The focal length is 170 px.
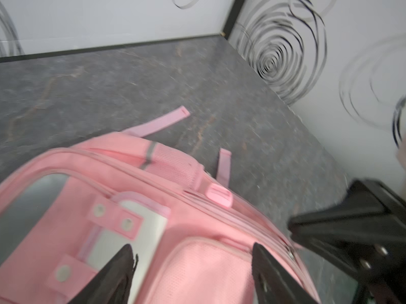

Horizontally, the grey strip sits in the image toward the left.
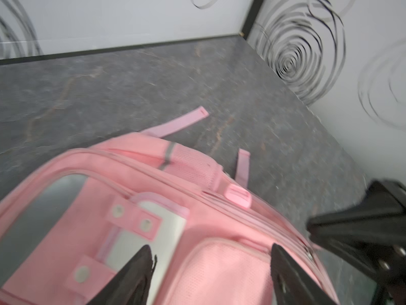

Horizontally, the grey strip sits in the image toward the left.
